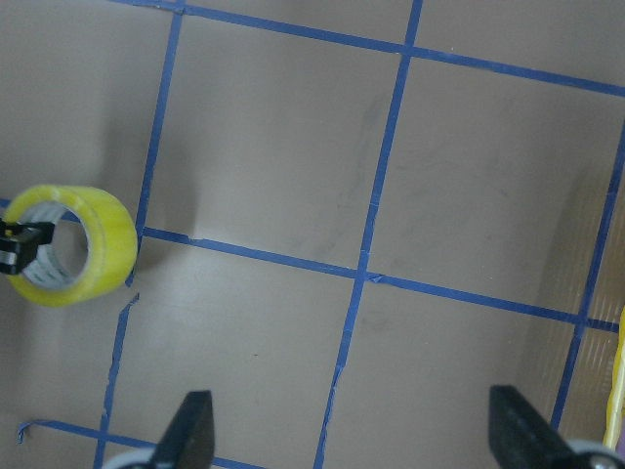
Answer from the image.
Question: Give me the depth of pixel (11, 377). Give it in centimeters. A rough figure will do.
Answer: About 51 centimeters

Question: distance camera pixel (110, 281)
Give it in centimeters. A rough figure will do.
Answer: About 42 centimeters

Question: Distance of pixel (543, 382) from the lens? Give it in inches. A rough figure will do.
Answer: About 19 inches

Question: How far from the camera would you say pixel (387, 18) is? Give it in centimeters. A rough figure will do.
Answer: About 46 centimeters

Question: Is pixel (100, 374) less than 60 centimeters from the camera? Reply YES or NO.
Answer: YES

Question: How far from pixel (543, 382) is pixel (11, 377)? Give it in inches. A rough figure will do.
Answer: About 23 inches

